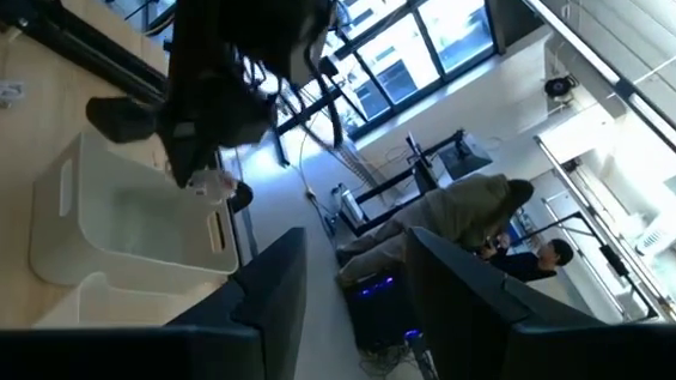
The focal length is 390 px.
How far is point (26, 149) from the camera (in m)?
0.396
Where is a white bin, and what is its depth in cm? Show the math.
Position in the image: (120, 224)
Opposite edges: (34, 205), (228, 220)
Span in pixels = √((228 − 34)² + (220 − 205)²) = 195 px
Real span ≈ 20.6 cm
Distance = focal length × real span / span in pixels = 390 × 20.6 / 195 = 41.2 cm
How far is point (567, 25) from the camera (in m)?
2.843
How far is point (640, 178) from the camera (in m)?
3.605
